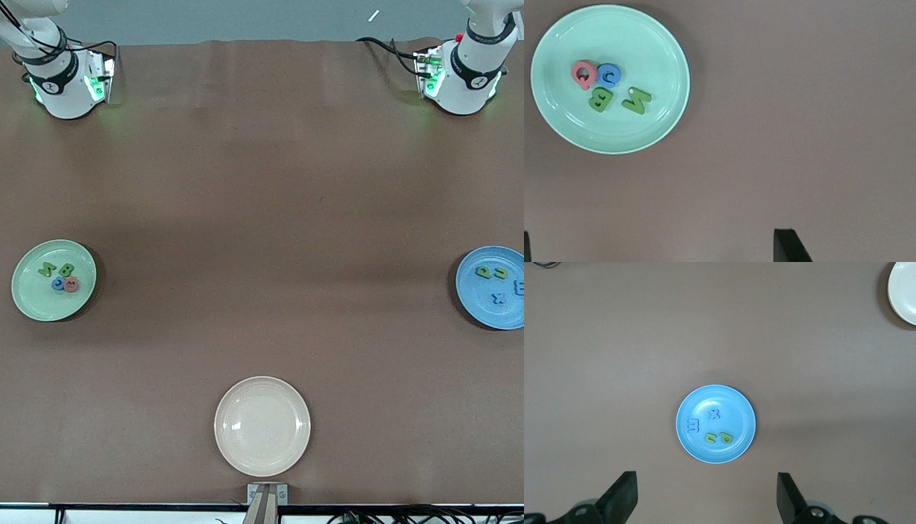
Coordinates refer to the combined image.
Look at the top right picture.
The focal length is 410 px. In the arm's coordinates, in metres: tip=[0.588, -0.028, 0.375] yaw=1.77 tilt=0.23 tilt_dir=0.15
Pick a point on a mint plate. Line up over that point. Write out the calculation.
Mint plate: at (657, 53)
Going straight down, the gripper lands at: (669, 37)
Gap right in the picture ≈ -0.016 m
Gap up in the picture ≈ -0.025 m
Picture right, in the arm's axes = (cos(yaw), sin(yaw)) = (cos(1.77), sin(1.77)) = (-0.198, 0.980)
Picture up, in the arm's axes = (-sin(yaw), cos(yaw)) = (-0.980, -0.198)
Move = gap right × picture right + gap up × picture up = -0.016 × (-0.198, 0.980) + (-0.025) × (-0.980, -0.198) = (0.028, -0.011) m
Goal = tip + move = (0.588, -0.028) + (0.028, -0.011) = (0.616, -0.039) m
Length of the move = √(0.028² + (-0.011)²) = 0.030 m
Lined up to begin with (within 0.02 m)? 0.030 ≥ 0.02, so no
